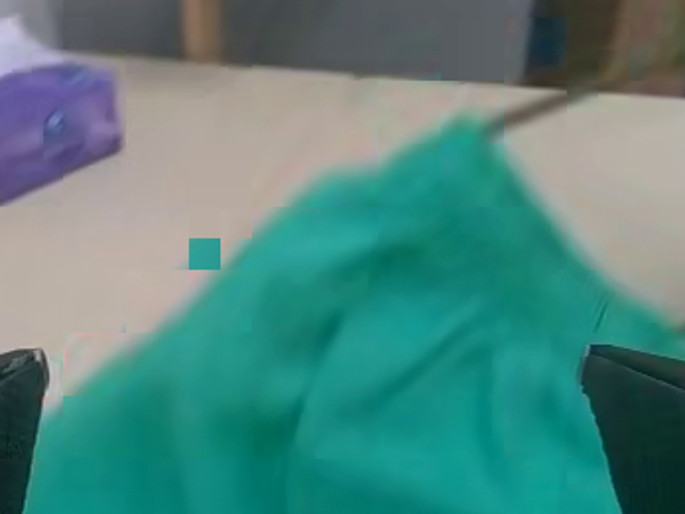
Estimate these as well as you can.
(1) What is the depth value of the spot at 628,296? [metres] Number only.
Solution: 0.394
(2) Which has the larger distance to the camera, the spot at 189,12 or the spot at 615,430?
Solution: spot at 189,12
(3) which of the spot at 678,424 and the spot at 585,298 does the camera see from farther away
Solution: spot at 585,298
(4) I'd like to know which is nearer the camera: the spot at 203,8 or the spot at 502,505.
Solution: spot at 502,505
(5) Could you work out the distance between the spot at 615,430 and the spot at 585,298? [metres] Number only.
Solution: 0.301
